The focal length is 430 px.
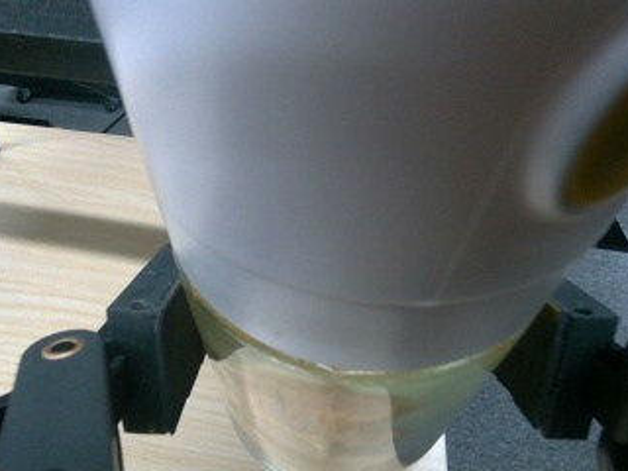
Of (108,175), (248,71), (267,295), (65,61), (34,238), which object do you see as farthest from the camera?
(108,175)

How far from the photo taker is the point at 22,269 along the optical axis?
319mm

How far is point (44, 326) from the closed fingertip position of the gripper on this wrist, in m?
0.260

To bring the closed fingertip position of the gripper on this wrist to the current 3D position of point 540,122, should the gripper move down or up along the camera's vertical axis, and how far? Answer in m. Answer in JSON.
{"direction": "up", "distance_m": 0.019}

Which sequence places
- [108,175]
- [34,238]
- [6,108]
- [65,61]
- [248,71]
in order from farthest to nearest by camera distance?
1. [6,108]
2. [108,175]
3. [34,238]
4. [65,61]
5. [248,71]

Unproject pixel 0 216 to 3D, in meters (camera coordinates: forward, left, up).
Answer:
(0.362, 0.274, 0.016)

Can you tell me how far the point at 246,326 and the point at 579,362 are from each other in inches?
2.30

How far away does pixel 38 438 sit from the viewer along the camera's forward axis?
0.162ft

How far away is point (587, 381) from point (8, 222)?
0.421 m

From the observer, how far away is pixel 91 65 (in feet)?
0.480

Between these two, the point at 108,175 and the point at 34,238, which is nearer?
the point at 34,238

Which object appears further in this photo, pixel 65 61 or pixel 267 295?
pixel 65 61

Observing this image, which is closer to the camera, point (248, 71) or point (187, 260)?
point (248, 71)

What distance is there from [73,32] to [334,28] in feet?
0.495

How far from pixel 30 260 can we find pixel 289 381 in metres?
0.338

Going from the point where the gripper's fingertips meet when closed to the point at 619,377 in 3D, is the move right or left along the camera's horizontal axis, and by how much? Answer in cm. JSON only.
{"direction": "right", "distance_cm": 4.4}

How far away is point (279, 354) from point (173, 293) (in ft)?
0.081

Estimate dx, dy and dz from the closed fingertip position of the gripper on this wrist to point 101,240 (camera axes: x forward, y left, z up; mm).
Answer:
(237, 183, 4)

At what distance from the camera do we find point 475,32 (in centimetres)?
3.3

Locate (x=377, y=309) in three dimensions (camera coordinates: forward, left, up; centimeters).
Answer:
(5.6, -0.8, -1.0)

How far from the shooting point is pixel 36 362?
6.2cm

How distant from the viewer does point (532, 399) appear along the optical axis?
8.2 cm

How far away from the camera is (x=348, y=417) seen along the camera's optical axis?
0.074m

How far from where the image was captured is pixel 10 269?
1.045ft

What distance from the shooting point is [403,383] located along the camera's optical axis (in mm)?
69

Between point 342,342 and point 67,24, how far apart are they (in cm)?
15.6

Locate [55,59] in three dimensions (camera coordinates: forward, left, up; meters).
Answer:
(0.148, 0.092, 0.062)
